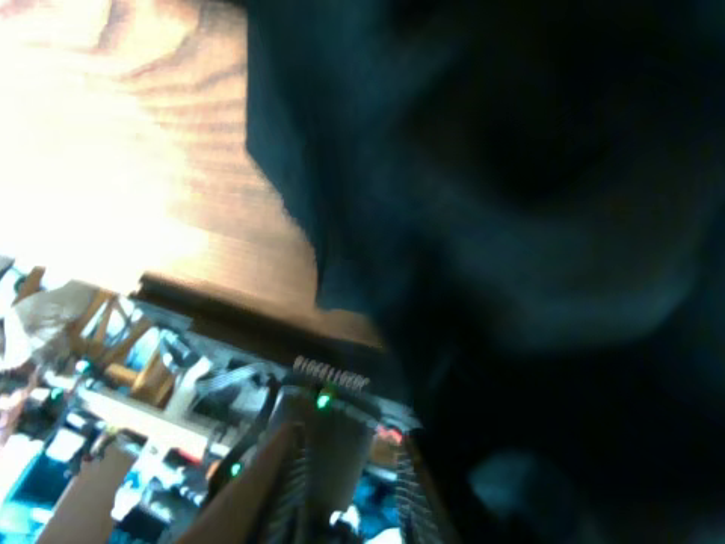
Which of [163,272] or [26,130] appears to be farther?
[163,272]

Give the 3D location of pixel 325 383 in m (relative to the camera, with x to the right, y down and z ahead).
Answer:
(-0.021, 0.063, 0.280)

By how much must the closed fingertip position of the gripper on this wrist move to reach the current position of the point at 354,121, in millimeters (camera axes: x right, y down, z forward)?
(0, -75, 40)

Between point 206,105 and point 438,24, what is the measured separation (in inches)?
3.53

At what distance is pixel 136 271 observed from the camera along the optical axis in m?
0.335

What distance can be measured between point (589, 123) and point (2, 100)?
0.237 m

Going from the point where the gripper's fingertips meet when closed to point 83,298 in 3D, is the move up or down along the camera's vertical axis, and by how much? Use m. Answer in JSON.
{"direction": "down", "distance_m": 0.068}

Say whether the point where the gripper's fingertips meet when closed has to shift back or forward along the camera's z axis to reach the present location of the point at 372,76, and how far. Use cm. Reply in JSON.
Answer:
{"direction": "forward", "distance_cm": 2.8}

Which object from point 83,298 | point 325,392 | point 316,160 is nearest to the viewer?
point 316,160

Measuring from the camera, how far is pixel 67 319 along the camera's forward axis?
70.29 inches

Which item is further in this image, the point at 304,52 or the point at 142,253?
the point at 142,253

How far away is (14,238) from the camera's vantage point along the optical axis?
1.239 feet

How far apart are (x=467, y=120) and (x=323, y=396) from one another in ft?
0.641

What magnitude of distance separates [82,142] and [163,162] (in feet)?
0.145

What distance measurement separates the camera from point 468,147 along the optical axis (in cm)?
12.8

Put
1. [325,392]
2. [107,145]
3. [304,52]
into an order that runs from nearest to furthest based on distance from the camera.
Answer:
[304,52], [107,145], [325,392]

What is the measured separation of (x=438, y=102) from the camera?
123 mm

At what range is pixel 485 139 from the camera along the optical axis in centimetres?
12.6

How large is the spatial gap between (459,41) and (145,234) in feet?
0.731

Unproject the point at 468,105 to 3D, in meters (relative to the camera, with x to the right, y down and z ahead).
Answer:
(0.026, -0.041, 0.121)

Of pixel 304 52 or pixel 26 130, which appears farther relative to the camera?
pixel 26 130

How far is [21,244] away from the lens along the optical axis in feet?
1.262

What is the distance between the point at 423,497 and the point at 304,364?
0.697ft

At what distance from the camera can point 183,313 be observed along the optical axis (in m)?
0.310

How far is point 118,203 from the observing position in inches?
10.08

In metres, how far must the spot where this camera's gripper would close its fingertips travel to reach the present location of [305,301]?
0.182

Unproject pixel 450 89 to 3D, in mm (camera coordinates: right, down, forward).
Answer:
(22, -44, 120)
